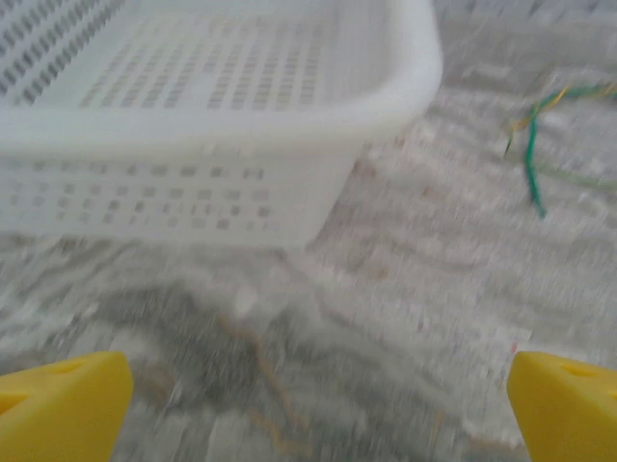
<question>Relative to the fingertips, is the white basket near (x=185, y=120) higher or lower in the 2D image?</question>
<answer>In the 2D image, the white basket near (x=185, y=120) appears higher than the fingertips.</answer>
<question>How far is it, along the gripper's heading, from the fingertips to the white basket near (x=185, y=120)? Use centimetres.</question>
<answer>The white basket near (x=185, y=120) is 2.6 cm ahead.</answer>
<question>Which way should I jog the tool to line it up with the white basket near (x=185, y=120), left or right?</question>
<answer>Confirmed: left.</answer>
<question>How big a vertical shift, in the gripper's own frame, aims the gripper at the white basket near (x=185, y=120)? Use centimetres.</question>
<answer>Move 5.6 cm up.</answer>
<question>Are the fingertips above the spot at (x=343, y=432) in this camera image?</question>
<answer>Yes.</answer>
